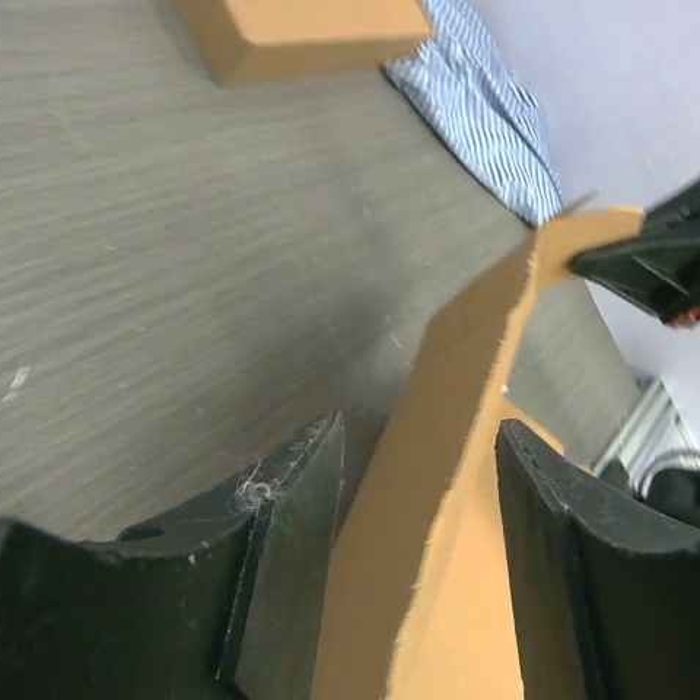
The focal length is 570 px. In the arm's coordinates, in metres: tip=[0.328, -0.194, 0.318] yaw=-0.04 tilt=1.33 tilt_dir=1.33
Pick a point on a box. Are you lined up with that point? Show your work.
Box: at (251, 40)
Going straight down, the gripper lands at: (118, 510)
Gap right in the picture ≈ 0.014 m
Gap up in the picture ≈ 0.368 m
Picture right, in the arm's axes = (cos(yaw), sin(yaw)) = (cos(-0.04), sin(-0.04)) = (0.999, -0.040)
Picture up, in the arm's axes = (-sin(yaw), cos(yaw)) = (0.040, 0.999)
Move = gap right * picture right + gap up * picture up = 0.014 * (0.999, -0.040) + 0.368 * (0.040, 0.999) = (0.029, 0.367) m
Goal = tip + move = (0.328, -0.194) + (0.029, 0.367) = (0.357, 0.173) m
Distance to move = sqrt(0.029^2 + 0.367^2) = 0.368 m
Lined up (within 0.02 m)? 0.368 >= 0.02, so no
